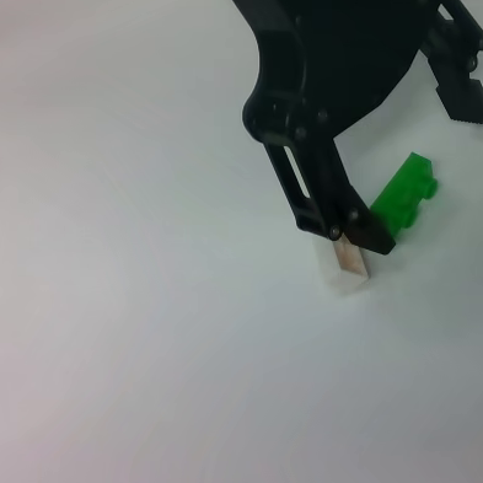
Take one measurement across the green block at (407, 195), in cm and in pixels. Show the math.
Actual size ≈ 1.5 cm
Opposite edges: (389, 182), (420, 205)
Apparent size = √((420 − 389)² + (205 − 182)²) = 39 px
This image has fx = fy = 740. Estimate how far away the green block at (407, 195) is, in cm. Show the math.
Depth = focal length × actual size / apparent size = 740 × 1.5 / 39 = 28.5 cm
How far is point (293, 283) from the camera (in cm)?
29.8
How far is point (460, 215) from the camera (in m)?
0.297
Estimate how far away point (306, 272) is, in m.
0.299
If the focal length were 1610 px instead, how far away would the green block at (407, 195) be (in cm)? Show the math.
Depth = focal length × actual size / apparent size = 1610 × 1.5 / 39 = 61.9 cm
